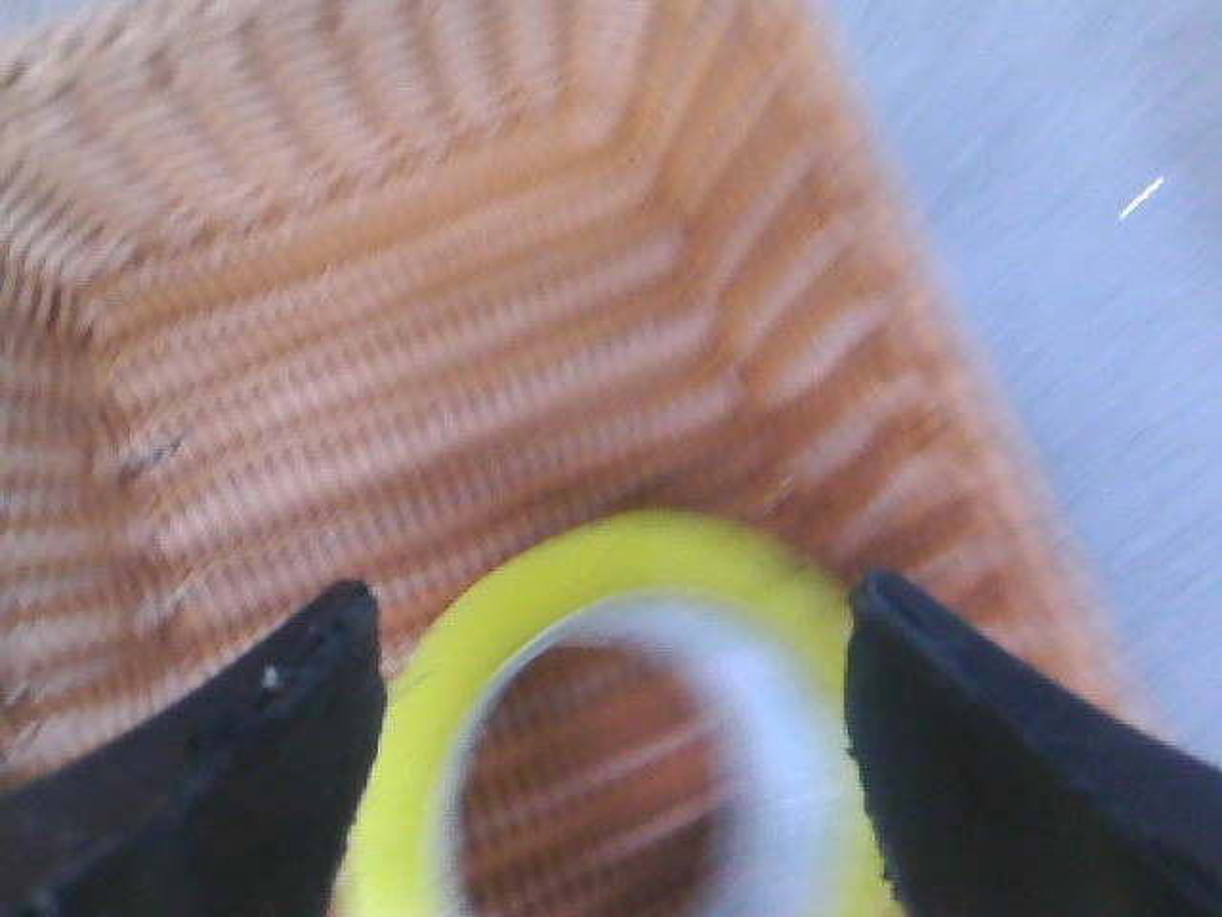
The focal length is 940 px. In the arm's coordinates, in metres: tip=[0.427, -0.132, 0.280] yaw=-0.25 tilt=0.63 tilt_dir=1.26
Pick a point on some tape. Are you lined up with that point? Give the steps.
Tape: pixel (701, 593)
Where the gripper would land, going straight down: (567, 683)
Offset right in the image ≈ 0.029 m
Offset up in the image ≈ 0.021 m
Image right, in the arm's axes = (cos(yaw), sin(yaw)) = (cos(-0.25), sin(-0.25)) = (0.969, -0.247)
Image up, in the arm's axes = (-sin(yaw), cos(yaw)) = (0.247, 0.969)
Move = offset right × image right + offset up × image up = 0.029 × (0.969, -0.247) + 0.021 × (0.247, 0.969) = (0.033, 0.013) m
Target = tip + move = (0.427, -0.132) + (0.033, 0.013) = (0.460, -0.119) m
Length of the move = √(0.033² + 0.013²) = 0.035 m
Lined up (within 0.02 m)? 0.035 ≥ 0.02, so no
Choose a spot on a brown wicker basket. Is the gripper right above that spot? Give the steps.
Brown wicker basket: pixel (388, 291)
Where the gripper would land, going straight down: (567, 683)
Offset right in the image ≈ -0.057 m
Offset up in the image ≈ 0.111 m
Image right, in the arm's axes = (cos(yaw), sin(yaw)) = (cos(-0.25), sin(-0.25)) = (0.969, -0.247)
Image up, in the arm's axes = (-sin(yaw), cos(yaw)) = (0.247, 0.969)
Move = offset right × image right + offset up × image up = -0.057 × (0.969, -0.247) + 0.111 × (0.247, 0.969) = (-0.028, 0.122) m
Target = tip + move = (0.427, -0.132) + (-0.028, 0.122) = (0.399, -0.010) m
Length of the move = √((-0.028)² + 0.122²) = 0.125 m
Lined up (within 0.02 m)? 0.125 ≥ 0.02, so no
